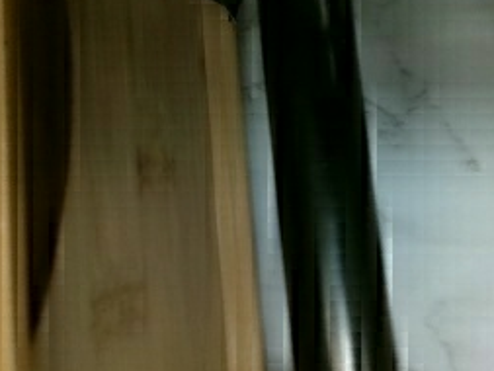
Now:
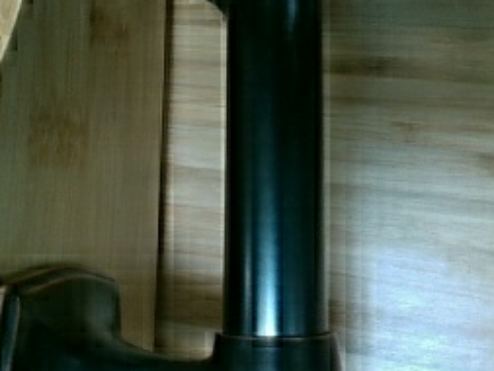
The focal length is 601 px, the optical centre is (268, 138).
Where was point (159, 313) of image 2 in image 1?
out of view
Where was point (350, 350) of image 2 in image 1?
out of view
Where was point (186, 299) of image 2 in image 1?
out of view
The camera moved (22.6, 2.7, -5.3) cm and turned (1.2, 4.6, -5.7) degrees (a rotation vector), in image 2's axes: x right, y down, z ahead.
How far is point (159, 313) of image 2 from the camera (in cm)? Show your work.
Match in image 1: out of view, so can't triangulate
Depth by eye ≈ 19.9 cm
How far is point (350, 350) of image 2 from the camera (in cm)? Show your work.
Match in image 1: out of view, so can't triangulate
Depth by eye ≈ 18.9 cm
